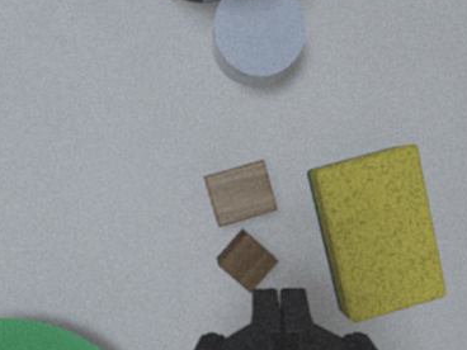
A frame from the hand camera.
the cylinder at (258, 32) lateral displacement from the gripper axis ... left by 0.7 cm
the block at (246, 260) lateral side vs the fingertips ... left
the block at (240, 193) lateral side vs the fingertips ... left
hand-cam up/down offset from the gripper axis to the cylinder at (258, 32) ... up by 8.7 cm
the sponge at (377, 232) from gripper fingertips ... 12.1 cm
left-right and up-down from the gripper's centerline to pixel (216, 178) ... left by 3.0 cm, up by 1.2 cm
